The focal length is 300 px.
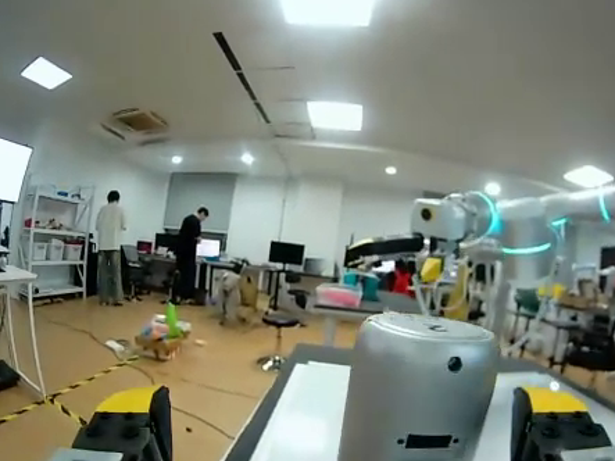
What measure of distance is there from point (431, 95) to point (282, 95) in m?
1.497

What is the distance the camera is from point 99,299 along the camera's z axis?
3622 millimetres

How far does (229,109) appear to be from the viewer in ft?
10.590

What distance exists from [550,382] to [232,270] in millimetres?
4363

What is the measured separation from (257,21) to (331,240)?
3.599 metres

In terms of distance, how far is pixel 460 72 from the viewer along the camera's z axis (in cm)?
198.3

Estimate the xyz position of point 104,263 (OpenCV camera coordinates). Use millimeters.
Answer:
(-2995, 369, 3552)

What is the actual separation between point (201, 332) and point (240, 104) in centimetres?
262.2

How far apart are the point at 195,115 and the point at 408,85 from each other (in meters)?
2.578

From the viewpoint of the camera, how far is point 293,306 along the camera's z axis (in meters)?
4.402

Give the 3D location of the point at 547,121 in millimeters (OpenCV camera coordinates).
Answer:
(2374, -1230, 2115)

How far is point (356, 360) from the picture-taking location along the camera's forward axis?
8.1 cm

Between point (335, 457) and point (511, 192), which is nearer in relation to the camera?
point (335, 457)

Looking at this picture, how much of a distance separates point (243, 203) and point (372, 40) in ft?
12.013

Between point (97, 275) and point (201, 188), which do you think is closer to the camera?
point (97, 275)

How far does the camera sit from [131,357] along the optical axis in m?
1.984

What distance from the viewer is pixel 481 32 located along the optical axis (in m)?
1.450

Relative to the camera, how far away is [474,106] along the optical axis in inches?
94.40

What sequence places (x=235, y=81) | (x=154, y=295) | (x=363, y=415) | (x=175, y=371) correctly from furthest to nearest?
(x=154, y=295), (x=235, y=81), (x=175, y=371), (x=363, y=415)

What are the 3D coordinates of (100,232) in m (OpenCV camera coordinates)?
(-2.956, -0.068, 3.432)

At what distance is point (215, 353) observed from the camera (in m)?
2.492

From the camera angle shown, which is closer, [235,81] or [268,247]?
[235,81]

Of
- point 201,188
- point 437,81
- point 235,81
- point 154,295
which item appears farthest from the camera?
point 201,188
